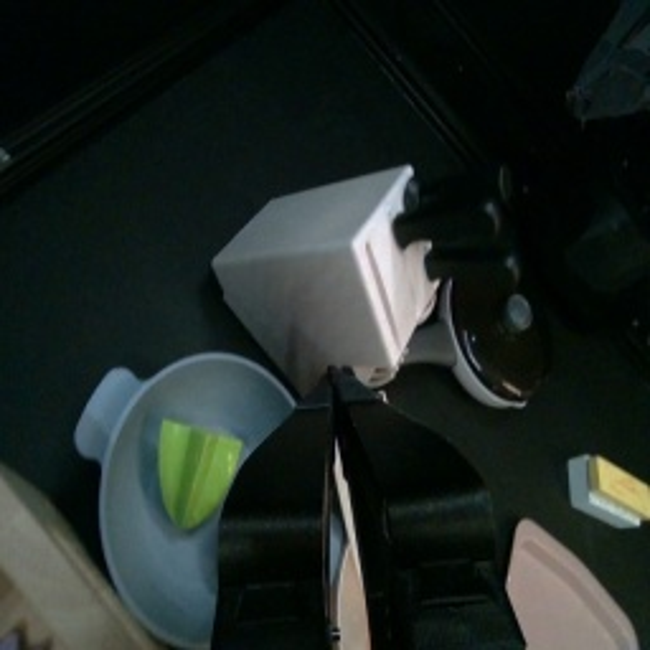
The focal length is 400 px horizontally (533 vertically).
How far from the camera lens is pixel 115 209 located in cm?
28.6

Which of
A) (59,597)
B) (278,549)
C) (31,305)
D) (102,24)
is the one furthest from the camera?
(102,24)

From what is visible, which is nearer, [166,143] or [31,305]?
[31,305]

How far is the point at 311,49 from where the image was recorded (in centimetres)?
40.9

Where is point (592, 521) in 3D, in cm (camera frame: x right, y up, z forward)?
(24.9, -13.6, 36.7)

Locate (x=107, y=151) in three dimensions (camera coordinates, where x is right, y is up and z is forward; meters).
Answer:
(-0.164, 0.100, 0.297)

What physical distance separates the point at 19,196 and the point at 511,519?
0.42m

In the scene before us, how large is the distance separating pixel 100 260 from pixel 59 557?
0.624 feet

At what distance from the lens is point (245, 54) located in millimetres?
374

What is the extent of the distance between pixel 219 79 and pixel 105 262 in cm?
16.6

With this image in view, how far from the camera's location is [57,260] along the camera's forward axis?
0.26 metres

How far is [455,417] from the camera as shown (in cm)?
34.5

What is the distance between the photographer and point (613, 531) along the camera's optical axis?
37.4 cm

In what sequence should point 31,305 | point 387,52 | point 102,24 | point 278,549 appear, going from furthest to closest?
point 387,52 → point 102,24 → point 31,305 → point 278,549

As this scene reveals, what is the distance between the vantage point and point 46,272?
25.8 cm

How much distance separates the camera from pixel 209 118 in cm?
33.9

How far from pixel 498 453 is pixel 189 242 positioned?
293 millimetres

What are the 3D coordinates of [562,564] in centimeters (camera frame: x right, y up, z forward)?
(20.4, -15.3, 33.9)

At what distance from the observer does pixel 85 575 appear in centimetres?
12.4

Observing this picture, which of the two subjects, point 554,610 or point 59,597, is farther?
point 554,610

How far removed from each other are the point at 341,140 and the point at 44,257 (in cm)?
25.8

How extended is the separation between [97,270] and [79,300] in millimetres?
20
